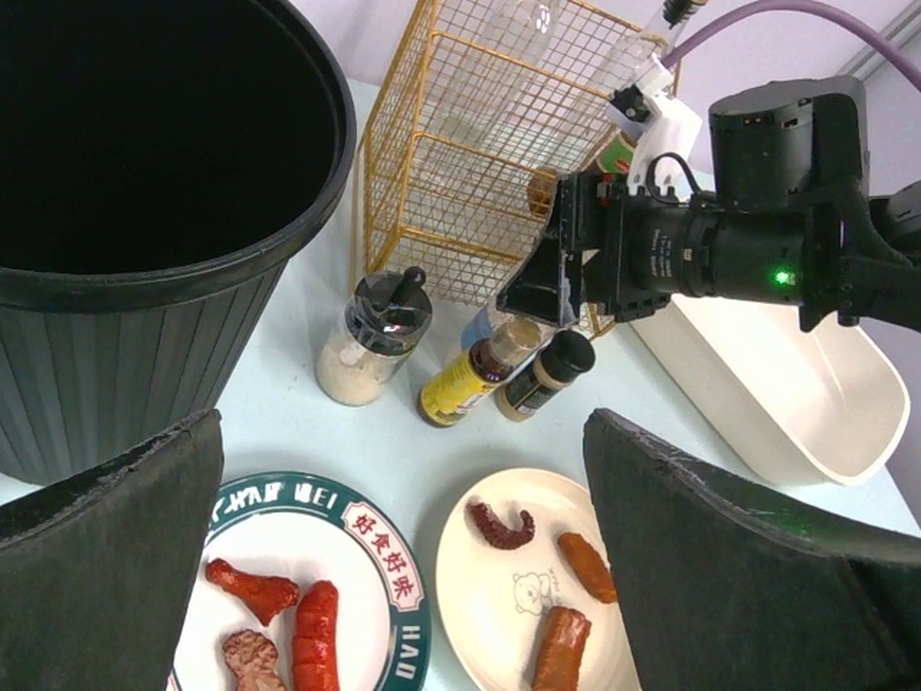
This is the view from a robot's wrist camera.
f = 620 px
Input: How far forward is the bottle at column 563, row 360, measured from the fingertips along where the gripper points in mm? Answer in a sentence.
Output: The forward offset of the bottle at column 563, row 360 from the gripper's fingertips along the gripper's axis is 239 mm.
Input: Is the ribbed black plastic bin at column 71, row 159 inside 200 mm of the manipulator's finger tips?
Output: no
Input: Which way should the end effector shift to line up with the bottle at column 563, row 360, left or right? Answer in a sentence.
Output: In this image, the bottle at column 563, row 360 sits on the gripper's right.
